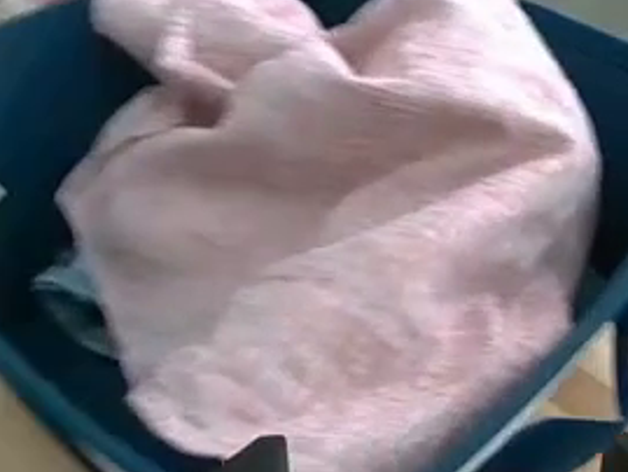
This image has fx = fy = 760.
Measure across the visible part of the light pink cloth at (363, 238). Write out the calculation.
True size ≈ 22.4 cm
Edges: (74, 231), (588, 244)
Size in pixels = √((588 - 74)² + (244 - 231)²) = 514 px
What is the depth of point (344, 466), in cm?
20.4
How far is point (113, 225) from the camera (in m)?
0.320
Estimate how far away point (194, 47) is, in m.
0.309
